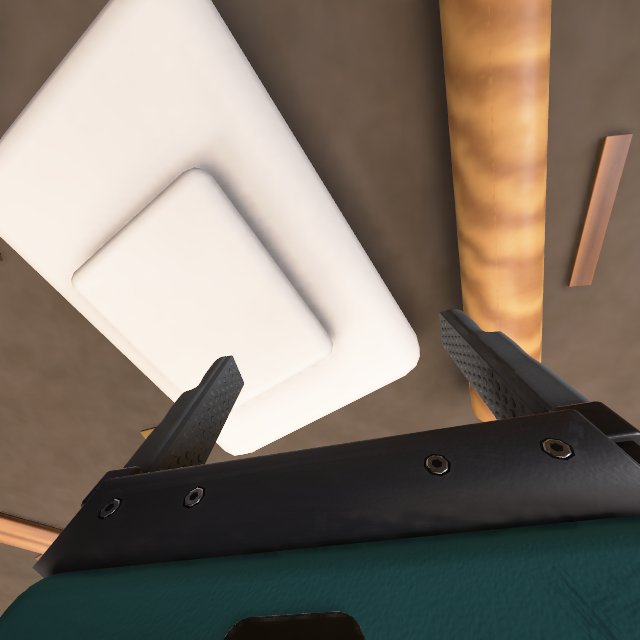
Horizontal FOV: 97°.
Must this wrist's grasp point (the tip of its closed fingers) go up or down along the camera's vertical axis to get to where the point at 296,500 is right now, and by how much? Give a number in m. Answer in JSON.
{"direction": "down", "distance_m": 0.018}

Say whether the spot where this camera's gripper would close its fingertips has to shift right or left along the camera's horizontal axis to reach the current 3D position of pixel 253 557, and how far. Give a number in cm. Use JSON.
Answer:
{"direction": "left", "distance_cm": 1.9}

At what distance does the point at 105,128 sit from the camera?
0.744ft

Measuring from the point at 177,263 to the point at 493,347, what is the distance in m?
0.235

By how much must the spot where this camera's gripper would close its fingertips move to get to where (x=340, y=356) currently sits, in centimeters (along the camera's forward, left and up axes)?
(14.6, -1.4, -2.2)

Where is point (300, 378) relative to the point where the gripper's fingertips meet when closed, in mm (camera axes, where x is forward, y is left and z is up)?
(160, 29, -49)

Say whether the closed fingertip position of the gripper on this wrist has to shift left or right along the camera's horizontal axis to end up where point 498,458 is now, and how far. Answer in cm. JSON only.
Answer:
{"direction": "right", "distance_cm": 2.5}

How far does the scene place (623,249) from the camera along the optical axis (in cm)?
30.7

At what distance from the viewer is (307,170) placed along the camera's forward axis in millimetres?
245

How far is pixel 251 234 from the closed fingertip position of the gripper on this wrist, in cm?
13.7

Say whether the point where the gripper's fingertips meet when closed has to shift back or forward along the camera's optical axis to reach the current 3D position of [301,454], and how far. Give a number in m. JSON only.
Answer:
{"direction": "back", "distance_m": 0.089}

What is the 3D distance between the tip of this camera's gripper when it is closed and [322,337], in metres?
0.111

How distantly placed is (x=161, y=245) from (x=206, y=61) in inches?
5.54

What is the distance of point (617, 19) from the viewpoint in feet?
0.778

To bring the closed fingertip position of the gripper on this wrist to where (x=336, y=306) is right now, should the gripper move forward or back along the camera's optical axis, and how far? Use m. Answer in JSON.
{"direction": "forward", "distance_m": 0.124}

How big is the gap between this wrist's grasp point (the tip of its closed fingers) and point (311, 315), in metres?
0.112

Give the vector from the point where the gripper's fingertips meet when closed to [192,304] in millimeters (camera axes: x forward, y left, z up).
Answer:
(99, 122, 30)

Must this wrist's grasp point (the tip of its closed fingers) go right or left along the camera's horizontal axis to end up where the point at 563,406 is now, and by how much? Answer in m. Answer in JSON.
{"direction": "right", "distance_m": 0.053}

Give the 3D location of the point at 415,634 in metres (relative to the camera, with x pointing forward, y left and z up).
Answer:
(0.033, -0.011, -0.037)

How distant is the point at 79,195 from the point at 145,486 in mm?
291
